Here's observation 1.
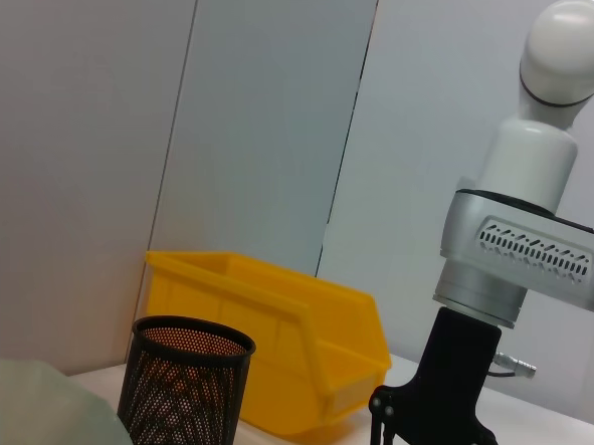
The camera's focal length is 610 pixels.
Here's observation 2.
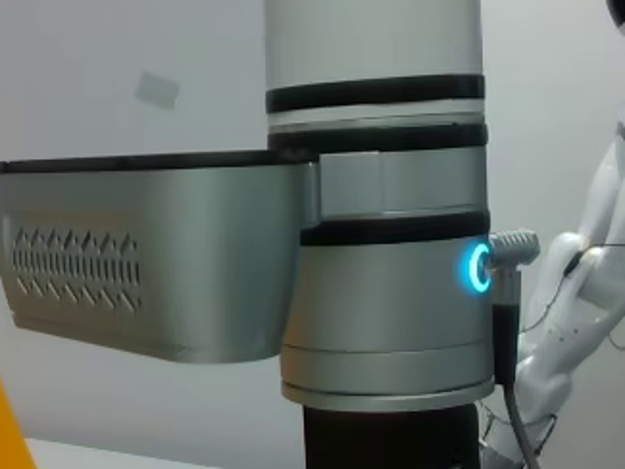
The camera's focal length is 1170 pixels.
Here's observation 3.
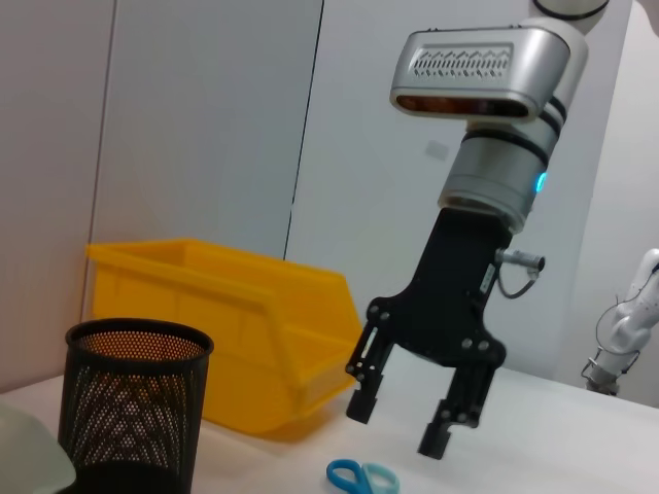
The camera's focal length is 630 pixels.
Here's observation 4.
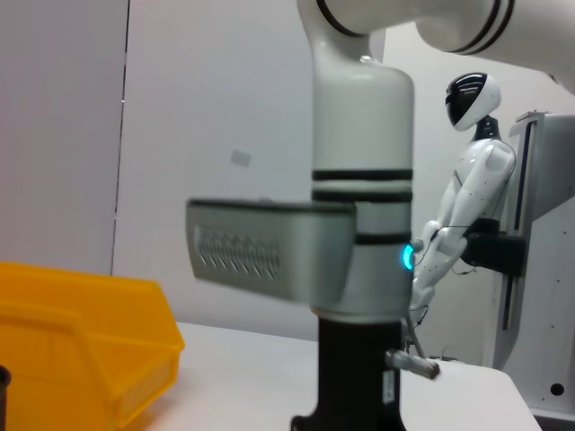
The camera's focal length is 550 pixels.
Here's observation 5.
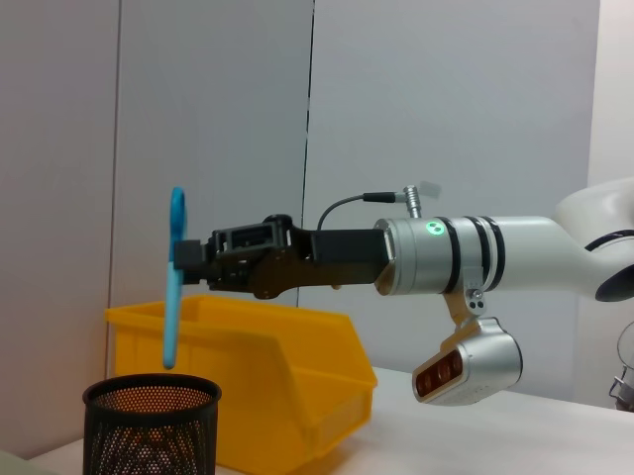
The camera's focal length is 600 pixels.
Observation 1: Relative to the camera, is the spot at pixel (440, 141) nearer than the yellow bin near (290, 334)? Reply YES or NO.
NO
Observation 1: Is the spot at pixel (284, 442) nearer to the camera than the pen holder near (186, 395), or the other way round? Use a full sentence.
Between the pen holder near (186, 395) and the spot at pixel (284, 442), the lens is nearest to the pen holder near (186, 395).
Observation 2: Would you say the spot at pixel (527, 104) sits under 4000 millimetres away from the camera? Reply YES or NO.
YES
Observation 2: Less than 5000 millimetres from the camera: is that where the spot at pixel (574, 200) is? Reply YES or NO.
YES
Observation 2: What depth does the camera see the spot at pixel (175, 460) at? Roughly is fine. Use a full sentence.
The spot at pixel (175, 460) has a depth from the camera of 866 millimetres.
